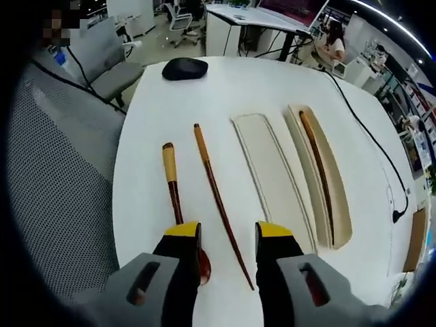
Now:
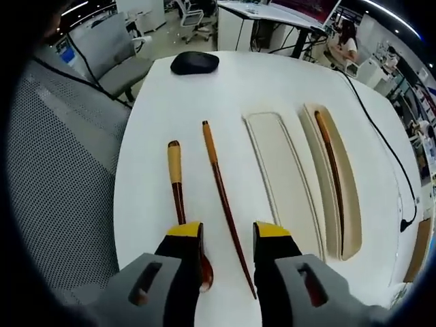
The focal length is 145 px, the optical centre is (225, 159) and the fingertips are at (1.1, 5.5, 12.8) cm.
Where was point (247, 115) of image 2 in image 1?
[235, 117]
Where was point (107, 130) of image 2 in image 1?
[103, 135]
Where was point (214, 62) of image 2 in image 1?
[203, 67]
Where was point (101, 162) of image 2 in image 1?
[99, 166]
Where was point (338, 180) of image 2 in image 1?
[325, 176]
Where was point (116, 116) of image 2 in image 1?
[111, 121]
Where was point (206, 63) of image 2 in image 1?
[196, 68]
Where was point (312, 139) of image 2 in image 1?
[297, 138]
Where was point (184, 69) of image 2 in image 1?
[175, 75]
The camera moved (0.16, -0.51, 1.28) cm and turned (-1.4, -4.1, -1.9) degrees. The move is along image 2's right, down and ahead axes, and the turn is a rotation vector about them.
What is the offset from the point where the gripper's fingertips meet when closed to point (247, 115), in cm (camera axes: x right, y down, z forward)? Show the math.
Same point in image 1: (235, 117)
Lens distortion: small
With the camera's turn undone = (235, 117) rotated by (1.4, 4.1, 1.9) degrees = (247, 113)
Shift in y = 113 - 115 = -2 px, too small to triangulate
Depth by eye ≈ 19.8 cm
Right of the camera ≈ 3.1 cm
Down from the camera ≈ -6.2 cm
Offset = (right, down, depth) - fingertips = (3.1, -6.2, 19.8) - (1.1, 5.5, 12.8) = (2.0, -11.7, 7.0) cm
Is that point where the fingertips would close? no
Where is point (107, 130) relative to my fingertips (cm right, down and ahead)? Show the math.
Same point in image 1: (103, 135)
Lens distortion: too large to triangulate
Depth by eye ≈ 16.2 cm
Right of the camera ≈ -18.1 cm
Down from the camera ≈ -4.4 cm
Offset = (right, down, depth) - fingertips = (-18.1, -4.4, 16.2) - (1.1, 5.5, 12.8) = (-19.2, -9.9, 3.4) cm
Is that point where the fingertips would close? no
